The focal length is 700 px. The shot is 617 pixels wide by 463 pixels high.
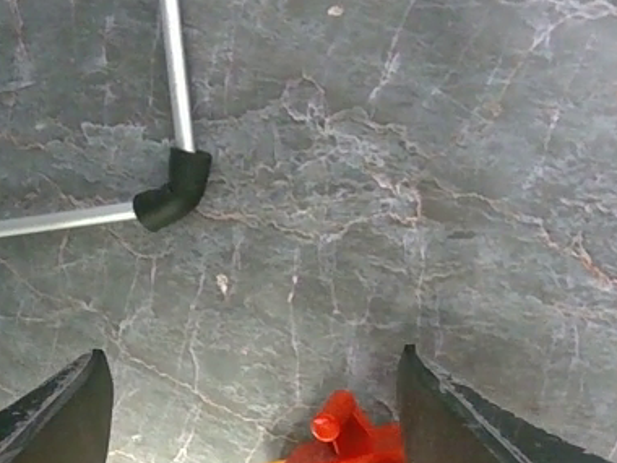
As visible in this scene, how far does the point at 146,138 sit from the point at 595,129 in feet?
0.365

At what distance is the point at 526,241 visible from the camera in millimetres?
166

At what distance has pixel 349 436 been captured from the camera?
6.32 inches

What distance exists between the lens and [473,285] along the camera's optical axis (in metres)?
0.170

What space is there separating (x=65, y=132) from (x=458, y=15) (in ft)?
0.361

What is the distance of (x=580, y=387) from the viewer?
165 mm

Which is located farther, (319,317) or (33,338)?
(33,338)

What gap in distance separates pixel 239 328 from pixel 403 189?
0.188 ft

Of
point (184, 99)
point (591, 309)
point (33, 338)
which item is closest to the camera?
point (591, 309)

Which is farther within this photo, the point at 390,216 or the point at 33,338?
the point at 33,338

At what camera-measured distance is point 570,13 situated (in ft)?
0.525

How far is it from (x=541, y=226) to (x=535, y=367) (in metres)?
0.033

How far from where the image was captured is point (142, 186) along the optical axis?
0.634ft

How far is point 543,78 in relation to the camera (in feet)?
0.533

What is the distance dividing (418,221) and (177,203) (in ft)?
0.203

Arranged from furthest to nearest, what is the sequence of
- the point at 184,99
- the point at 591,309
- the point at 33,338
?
the point at 33,338, the point at 184,99, the point at 591,309

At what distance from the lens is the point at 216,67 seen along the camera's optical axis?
184 mm

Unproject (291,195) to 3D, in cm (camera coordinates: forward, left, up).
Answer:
(18.1, 0.5, 0.9)

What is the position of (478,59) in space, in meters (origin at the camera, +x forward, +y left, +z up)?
(0.166, -0.038, 0.039)

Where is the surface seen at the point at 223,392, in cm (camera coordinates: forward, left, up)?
(19.2, 2.4, -4.5)

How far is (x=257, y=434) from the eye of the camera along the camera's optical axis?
0.623 ft

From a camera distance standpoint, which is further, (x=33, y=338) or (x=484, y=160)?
(x=33, y=338)

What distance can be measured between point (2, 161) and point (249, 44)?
84 mm
